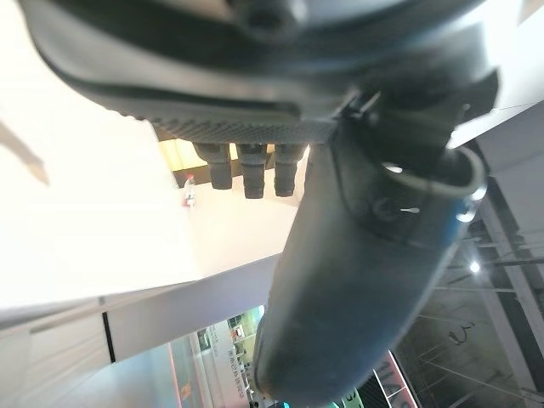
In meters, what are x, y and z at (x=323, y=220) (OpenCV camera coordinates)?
(0.009, 0.001, 0.060)

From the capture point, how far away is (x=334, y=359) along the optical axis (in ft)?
0.256

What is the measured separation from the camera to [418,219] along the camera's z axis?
53mm

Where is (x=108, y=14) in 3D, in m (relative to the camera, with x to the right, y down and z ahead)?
(-0.031, -0.035, 0.045)

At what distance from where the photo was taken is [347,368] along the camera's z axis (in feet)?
0.262

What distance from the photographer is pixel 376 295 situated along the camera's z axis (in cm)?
6.3

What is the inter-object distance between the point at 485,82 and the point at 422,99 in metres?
0.012

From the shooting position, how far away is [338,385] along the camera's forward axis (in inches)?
3.39

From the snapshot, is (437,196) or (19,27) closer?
(437,196)

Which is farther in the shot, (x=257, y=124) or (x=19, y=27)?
(x=19, y=27)

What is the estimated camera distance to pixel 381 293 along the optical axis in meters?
0.063

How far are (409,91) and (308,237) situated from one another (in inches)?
1.55

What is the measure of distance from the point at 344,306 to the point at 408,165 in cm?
3.7

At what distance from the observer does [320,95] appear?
57 millimetres

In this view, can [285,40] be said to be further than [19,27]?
No

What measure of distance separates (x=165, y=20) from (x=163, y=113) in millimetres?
19

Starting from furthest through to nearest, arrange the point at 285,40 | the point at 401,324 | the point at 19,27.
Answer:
the point at 19,27 → the point at 401,324 → the point at 285,40

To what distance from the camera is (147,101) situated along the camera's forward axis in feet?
0.187

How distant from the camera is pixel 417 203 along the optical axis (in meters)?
0.053

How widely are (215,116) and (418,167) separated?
0.047 m

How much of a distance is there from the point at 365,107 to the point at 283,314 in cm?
5.9

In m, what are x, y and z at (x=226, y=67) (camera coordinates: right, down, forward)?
(-0.012, -0.030, 0.053)

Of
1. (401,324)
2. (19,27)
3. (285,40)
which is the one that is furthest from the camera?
(19,27)
